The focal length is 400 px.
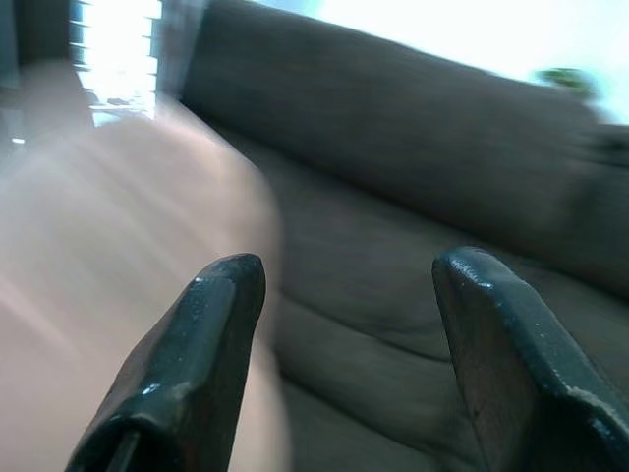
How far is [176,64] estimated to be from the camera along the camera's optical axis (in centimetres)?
80.2

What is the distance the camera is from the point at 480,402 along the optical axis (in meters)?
0.075

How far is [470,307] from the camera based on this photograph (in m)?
0.080

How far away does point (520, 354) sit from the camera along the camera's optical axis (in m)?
0.061

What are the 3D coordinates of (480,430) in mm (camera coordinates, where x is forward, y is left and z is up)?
(75, -32, -39)

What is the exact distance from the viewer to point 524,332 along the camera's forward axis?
0.062m

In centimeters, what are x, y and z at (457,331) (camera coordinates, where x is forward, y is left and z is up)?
(8.8, -3.2, -2.3)

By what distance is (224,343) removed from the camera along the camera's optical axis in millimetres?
64

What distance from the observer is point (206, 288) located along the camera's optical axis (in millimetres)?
74

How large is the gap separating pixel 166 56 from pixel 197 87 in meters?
0.121

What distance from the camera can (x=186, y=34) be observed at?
77.3cm

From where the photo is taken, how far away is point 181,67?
31.18 inches

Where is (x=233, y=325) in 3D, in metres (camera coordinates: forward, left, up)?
(0.069, 0.014, -0.017)
